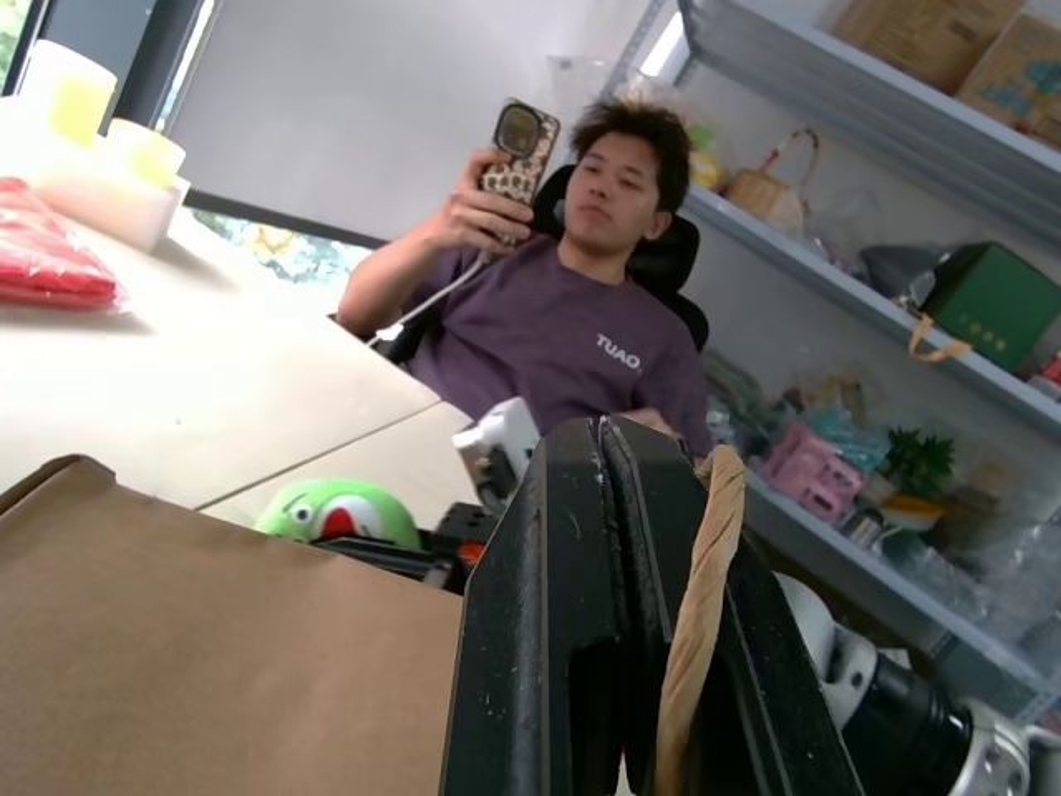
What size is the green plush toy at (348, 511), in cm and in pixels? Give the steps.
True size ≈ 7.1 cm
Endpoints: (269, 506), (409, 516)
Size in pixels = √((409 - 269)² + (516 - 506)²) = 140 px
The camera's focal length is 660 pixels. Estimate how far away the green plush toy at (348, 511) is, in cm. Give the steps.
Depth = focal length × true size / size in pixels = 660 × 7.1 / 140 = 33.5 cm
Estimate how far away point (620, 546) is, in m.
0.067
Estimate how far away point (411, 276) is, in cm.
91.0
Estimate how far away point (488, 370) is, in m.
1.000
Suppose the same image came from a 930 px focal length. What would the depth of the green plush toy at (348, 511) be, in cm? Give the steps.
Depth = focal length × true size / size in pixels = 930 × 7.1 / 140 = 47.2 cm
